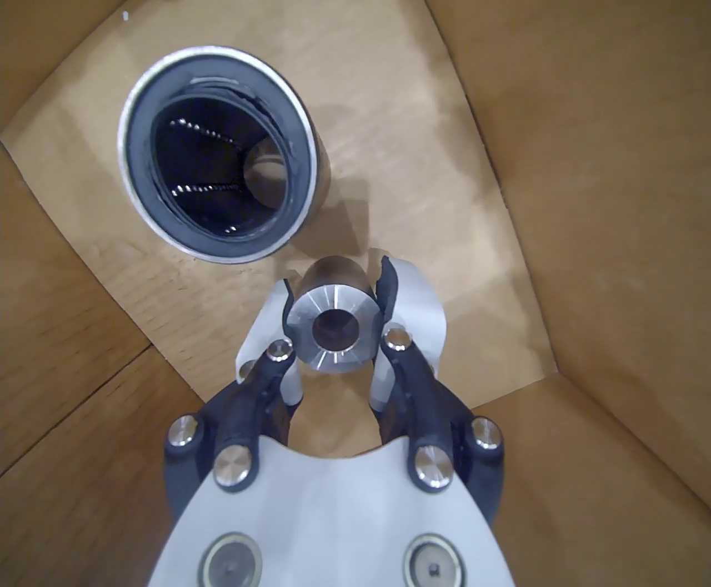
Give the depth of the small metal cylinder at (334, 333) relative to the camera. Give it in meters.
0.102
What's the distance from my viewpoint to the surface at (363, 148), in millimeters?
124
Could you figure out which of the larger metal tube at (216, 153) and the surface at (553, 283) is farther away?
surface at (553, 283)
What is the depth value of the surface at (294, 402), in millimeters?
92
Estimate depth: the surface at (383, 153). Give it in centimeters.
12.5
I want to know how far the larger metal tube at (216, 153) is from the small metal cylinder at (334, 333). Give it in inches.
3.1
